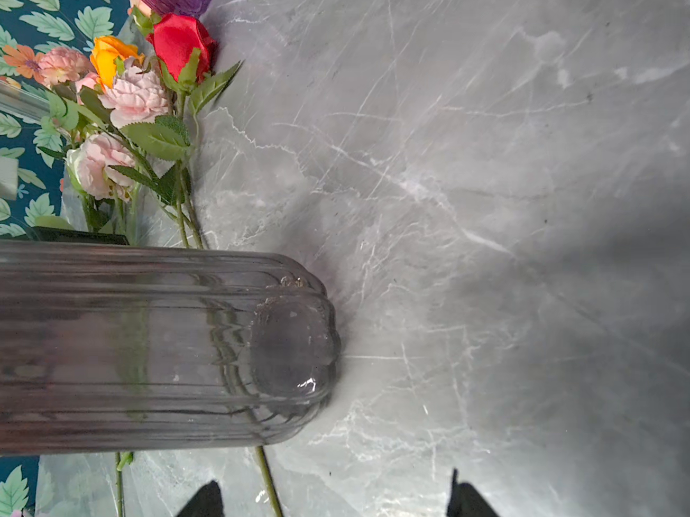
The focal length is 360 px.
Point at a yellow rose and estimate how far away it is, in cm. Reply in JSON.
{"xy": [110, 48], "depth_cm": 43.5}
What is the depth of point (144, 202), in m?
0.421
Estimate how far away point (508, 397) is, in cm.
14.4
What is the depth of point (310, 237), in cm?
22.9
